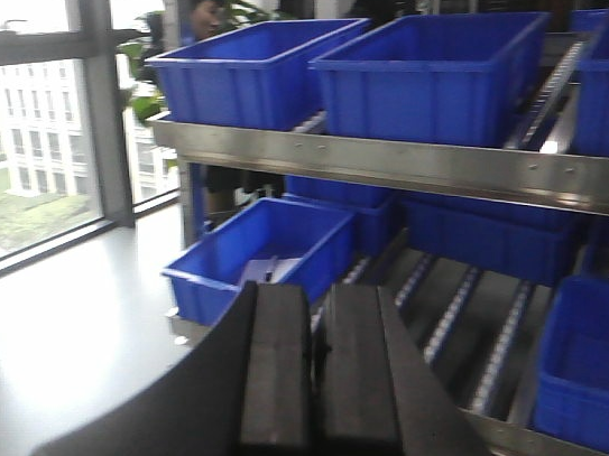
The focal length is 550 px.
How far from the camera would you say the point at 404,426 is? About 7.6 centimeters.
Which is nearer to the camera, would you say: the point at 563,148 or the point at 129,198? The point at 563,148 sits closer.
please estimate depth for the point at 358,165 109.6 centimeters.
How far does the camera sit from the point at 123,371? 155.7 centimeters, roughly.
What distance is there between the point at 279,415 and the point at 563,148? Around 97.3 centimeters, point to point.
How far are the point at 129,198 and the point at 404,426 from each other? Roughly 251.8 centimeters.
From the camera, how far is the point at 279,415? That's 7.8 centimeters.
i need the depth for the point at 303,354 Roughly 9.2 centimeters.
